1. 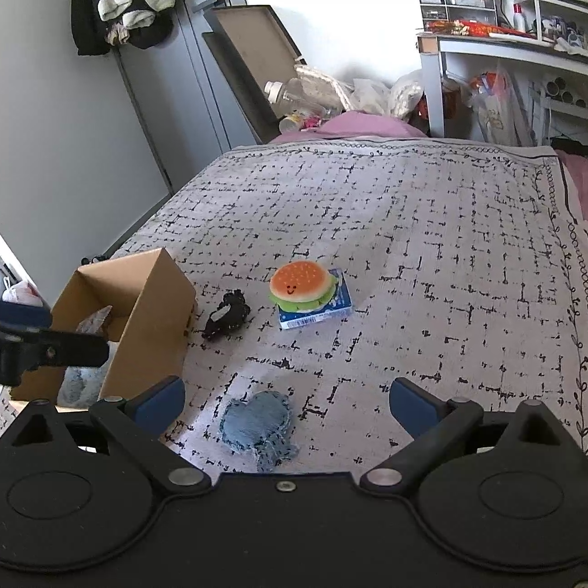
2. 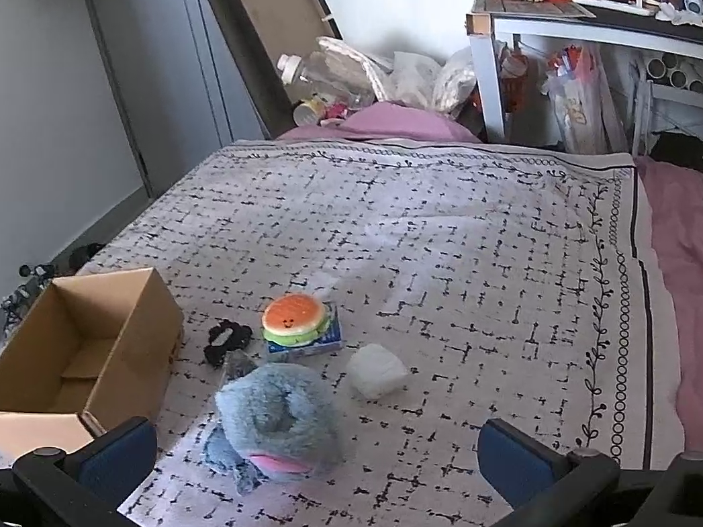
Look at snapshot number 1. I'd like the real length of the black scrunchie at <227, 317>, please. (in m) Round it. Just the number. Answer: 0.06
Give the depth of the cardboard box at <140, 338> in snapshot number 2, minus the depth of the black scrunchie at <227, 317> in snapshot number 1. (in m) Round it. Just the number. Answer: 0.10
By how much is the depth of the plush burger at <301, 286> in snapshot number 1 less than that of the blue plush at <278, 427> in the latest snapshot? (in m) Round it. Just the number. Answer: 0.05
